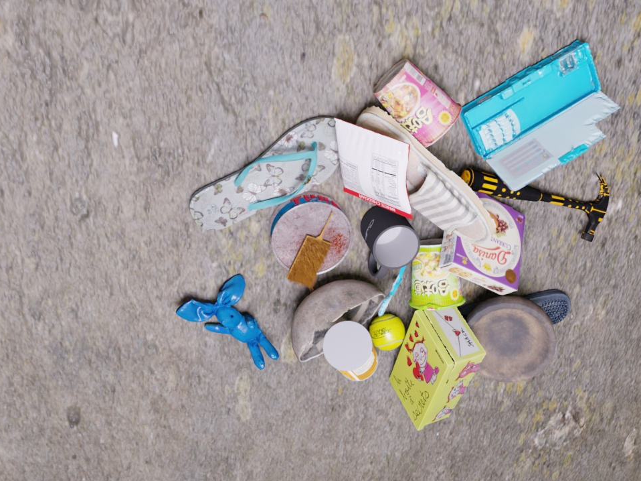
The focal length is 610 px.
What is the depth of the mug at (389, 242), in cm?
101.2
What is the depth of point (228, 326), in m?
0.981
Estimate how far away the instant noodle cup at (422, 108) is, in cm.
91.7
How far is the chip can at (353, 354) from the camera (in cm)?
102.4
